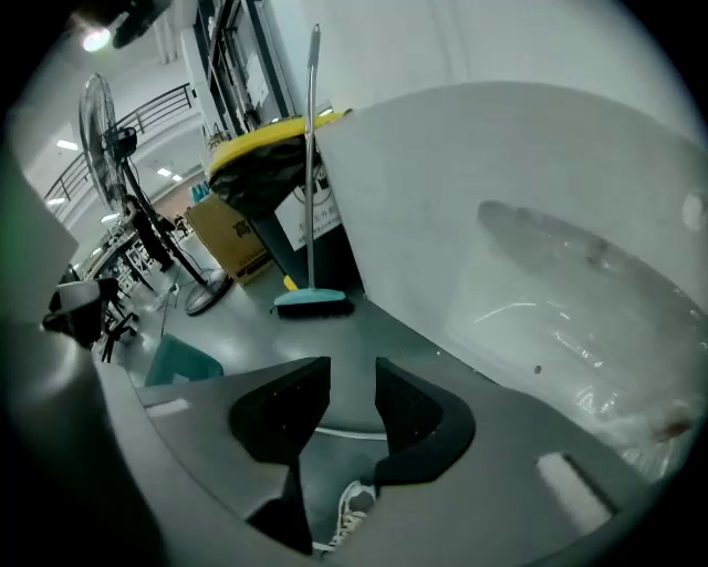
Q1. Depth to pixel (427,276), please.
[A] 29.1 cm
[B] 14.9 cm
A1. [A]

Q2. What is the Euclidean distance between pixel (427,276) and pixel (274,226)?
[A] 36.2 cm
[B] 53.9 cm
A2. [A]

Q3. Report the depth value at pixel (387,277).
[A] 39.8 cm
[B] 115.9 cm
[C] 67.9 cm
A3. [A]

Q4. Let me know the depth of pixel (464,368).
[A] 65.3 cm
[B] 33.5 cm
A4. [B]

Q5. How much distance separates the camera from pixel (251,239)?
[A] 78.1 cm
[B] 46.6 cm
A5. [A]

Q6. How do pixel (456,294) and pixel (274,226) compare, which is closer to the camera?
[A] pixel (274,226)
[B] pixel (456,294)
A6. [B]

